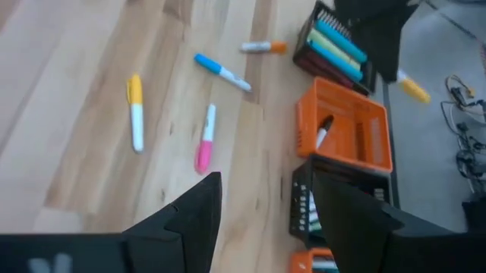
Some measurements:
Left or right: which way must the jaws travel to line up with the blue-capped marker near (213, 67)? I'd say left.
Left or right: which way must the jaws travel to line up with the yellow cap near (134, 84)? I'd say left.
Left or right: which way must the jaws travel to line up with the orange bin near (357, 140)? I'd say right.
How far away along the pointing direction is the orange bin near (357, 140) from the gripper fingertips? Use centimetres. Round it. Approximately 30 centimetres.
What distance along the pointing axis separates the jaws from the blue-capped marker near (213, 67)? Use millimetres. It's 244 millimetres.
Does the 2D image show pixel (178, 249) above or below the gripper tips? In the 2D image, pixel (178, 249) is below the gripper tips.
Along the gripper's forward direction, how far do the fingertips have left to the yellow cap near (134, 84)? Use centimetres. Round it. 18 centimetres.
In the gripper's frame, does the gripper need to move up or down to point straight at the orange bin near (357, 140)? You'd move down.
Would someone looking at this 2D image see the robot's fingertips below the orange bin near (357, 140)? Yes.
